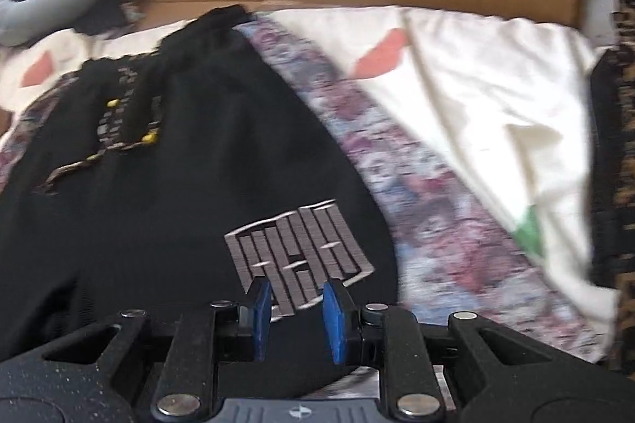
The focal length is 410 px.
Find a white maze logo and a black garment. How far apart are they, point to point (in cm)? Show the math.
White maze logo: pixel (305, 247), depth ≈ 29.1 cm
Black garment: pixel (131, 230), depth ≈ 34.1 cm
Offset across the image ≈ 15.5 cm
Depth offset = 34.1 - 29.1 = 5.0 cm
Total distance = √(offset across the image² + depth offset²) = √(15.5² + 5.0²) = 16.3 cm
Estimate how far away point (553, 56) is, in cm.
32.5
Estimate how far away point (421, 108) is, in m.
0.343
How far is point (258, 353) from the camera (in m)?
0.094
